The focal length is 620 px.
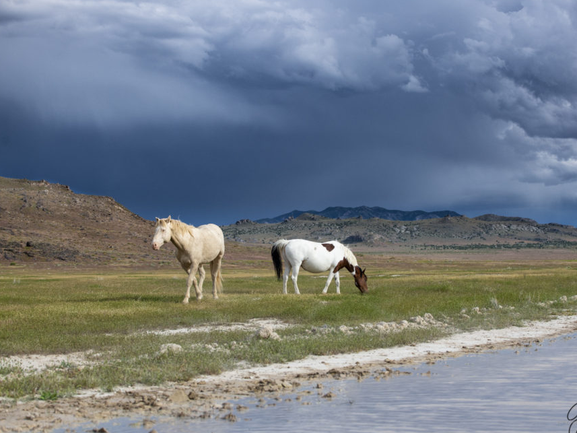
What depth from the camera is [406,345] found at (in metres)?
15.9

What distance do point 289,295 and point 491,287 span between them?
12435mm

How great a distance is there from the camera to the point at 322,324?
18.8 m

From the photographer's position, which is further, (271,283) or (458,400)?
(271,283)

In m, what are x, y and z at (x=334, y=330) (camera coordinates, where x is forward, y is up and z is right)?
(17.17, -3.18, 1.29)

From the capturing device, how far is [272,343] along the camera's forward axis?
1498 cm

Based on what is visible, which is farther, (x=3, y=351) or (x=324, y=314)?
(x=324, y=314)

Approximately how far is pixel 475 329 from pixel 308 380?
9153 mm

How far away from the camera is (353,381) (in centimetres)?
1179

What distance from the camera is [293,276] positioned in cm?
2878

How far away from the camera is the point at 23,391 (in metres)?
10.5

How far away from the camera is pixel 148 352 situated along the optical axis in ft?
45.1

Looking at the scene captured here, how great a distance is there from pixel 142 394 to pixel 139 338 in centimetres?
553

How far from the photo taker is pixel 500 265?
7801 cm

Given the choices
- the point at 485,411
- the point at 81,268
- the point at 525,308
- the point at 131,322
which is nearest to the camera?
the point at 485,411

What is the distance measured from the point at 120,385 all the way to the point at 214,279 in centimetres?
1556

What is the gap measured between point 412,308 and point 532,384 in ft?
36.4

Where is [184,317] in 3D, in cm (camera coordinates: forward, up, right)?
(2012, -328, -338)

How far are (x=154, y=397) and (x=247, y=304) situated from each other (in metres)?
13.2

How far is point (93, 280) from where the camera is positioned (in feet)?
141

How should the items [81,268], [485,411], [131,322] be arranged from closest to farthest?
[485,411] → [131,322] → [81,268]

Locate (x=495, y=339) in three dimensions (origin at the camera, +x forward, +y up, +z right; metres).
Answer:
(17.56, -3.50, 5.92)

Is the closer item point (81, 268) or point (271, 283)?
point (271, 283)
